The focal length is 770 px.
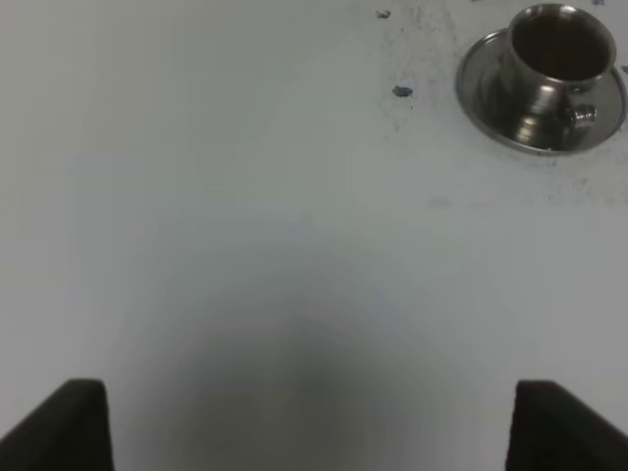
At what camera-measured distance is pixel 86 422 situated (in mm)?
107

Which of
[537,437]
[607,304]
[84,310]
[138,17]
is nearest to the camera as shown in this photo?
[537,437]

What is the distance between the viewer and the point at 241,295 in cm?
36.9

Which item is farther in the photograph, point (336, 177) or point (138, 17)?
point (138, 17)

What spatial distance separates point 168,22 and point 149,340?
19.9 cm

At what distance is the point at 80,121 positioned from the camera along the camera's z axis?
0.410m

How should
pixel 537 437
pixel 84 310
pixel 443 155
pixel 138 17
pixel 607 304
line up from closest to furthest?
pixel 537 437 → pixel 84 310 → pixel 607 304 → pixel 443 155 → pixel 138 17

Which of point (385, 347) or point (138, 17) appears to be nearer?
point (385, 347)

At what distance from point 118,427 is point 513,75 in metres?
0.267

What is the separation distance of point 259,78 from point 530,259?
17.8cm

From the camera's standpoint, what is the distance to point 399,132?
424mm

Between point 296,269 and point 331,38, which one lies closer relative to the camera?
point 296,269

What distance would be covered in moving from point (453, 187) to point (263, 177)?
0.331ft

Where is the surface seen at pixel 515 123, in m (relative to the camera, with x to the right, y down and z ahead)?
(0.109, -0.061, 0.422)

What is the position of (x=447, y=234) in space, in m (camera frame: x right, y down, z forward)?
(0.068, -0.001, 0.395)

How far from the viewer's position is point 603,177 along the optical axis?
420 millimetres

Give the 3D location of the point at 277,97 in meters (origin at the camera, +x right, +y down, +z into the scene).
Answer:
(-0.021, -0.078, 0.430)

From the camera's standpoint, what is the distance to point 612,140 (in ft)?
1.420

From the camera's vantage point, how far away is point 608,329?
0.376m

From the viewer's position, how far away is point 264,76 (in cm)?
43.6

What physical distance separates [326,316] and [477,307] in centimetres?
7.4

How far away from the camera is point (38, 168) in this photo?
1.291 ft

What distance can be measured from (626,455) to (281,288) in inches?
11.00
